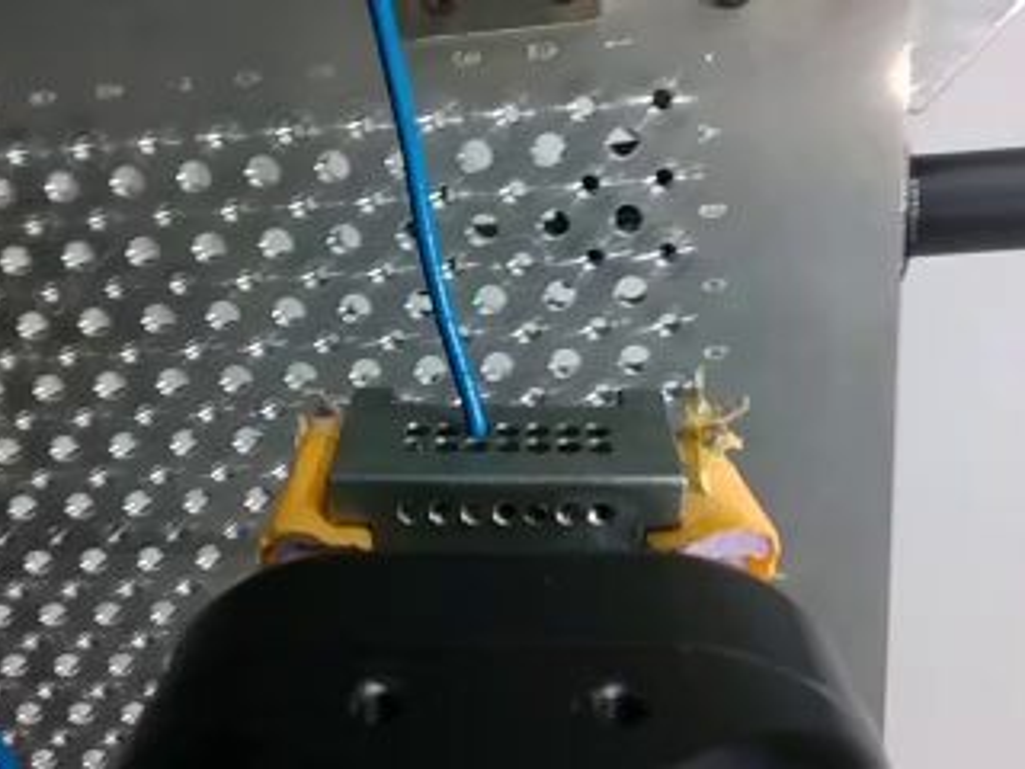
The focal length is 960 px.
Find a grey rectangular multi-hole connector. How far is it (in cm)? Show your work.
Location: (568, 482)
Endpoints: (334, 471), (680, 471)
Apparent span = 680 - 334 = 346 px
Actual span ≈ 4.2 cm
Distance from the camera = focal length * actual span / apparent span = 960 * 4.2 / 346 = 11.7 cm
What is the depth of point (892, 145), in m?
0.252
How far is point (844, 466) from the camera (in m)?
0.282
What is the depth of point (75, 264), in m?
0.286
